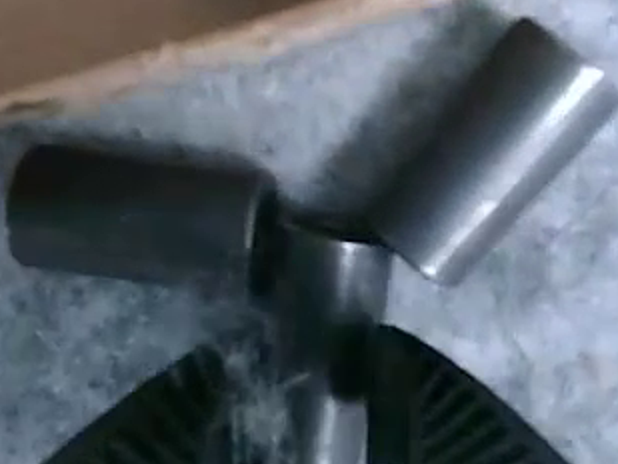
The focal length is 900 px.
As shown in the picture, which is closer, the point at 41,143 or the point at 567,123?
the point at 567,123

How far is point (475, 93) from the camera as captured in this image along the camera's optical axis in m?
0.113

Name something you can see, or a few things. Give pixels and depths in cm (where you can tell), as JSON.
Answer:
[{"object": "box", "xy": [185, 45]}, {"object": "dark sleeve", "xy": [329, 295], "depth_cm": 11.2}]

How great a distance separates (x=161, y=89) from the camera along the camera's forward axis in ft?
0.431

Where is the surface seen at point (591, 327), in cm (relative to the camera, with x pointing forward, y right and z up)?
(12.8, 4.0, -1.4)

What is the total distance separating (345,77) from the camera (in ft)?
0.418

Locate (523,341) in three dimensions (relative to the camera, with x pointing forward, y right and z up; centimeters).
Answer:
(13.0, 3.1, -1.6)

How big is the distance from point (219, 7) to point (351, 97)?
0.073 ft

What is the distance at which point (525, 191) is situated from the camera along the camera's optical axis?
114 mm

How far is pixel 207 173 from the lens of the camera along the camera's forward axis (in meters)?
0.122

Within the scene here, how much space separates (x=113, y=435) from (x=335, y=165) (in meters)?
0.049

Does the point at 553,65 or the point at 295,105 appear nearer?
the point at 553,65

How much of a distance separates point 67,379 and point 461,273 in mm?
64

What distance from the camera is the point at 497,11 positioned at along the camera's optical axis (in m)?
0.123

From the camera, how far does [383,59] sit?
0.414ft

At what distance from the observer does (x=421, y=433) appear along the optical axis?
10.5 centimetres

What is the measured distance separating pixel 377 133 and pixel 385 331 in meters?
0.029
